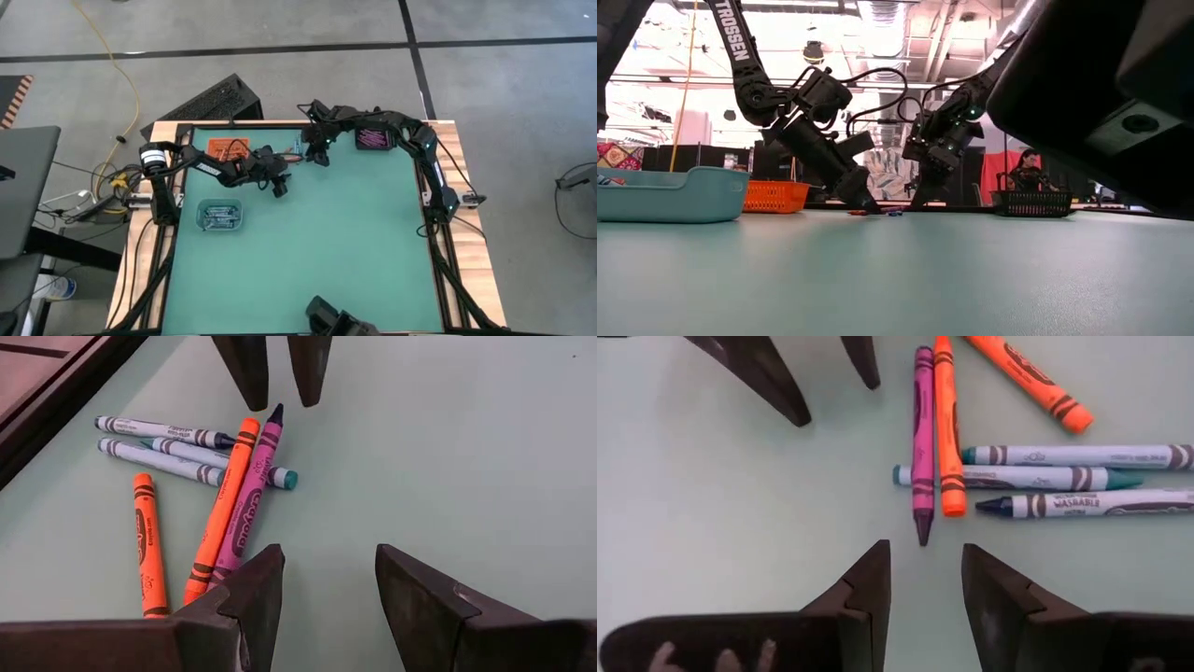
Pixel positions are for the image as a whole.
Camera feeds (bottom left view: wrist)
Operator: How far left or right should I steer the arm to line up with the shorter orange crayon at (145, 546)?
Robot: Left by 7.6 cm.
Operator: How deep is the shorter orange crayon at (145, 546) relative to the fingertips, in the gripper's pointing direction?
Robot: 1.7 cm.
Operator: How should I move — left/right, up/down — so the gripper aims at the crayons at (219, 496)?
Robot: Left by 4.5 cm, up by 1.6 cm.
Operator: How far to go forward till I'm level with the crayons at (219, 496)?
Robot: 2.7 cm.
